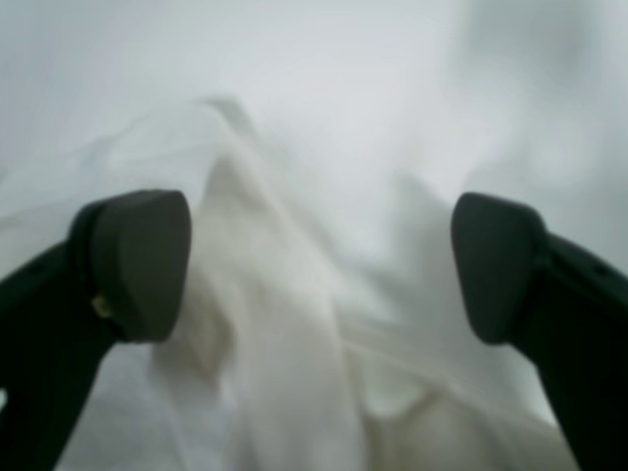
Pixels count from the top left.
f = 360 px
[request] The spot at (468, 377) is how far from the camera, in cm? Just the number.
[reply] 13.6
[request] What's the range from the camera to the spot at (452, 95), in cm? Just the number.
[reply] 15.3
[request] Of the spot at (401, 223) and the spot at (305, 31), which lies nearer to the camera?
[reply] spot at (401, 223)
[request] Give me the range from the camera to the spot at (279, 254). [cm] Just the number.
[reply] 15.9
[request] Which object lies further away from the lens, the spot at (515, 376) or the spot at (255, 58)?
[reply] spot at (255, 58)
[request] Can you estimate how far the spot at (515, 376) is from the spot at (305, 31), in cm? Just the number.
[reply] 17.8
